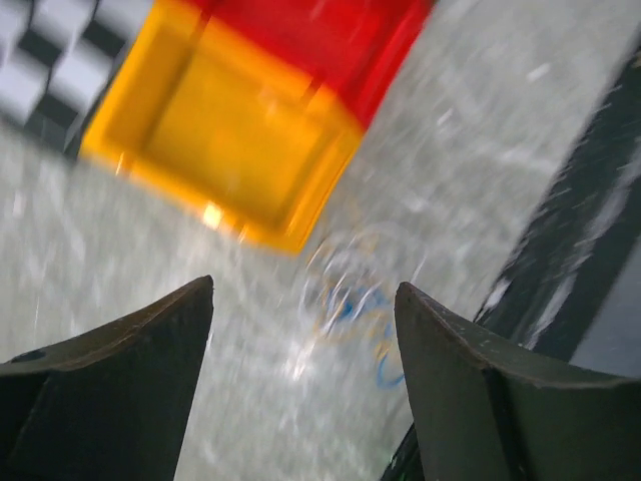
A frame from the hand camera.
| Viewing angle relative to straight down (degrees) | 9 deg |
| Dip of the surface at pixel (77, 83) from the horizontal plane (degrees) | 1 deg |
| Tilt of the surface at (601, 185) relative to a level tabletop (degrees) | 0 deg |
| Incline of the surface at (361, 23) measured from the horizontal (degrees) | 3 deg |
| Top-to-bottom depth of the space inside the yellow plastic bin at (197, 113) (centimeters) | 7.7 centimetres |
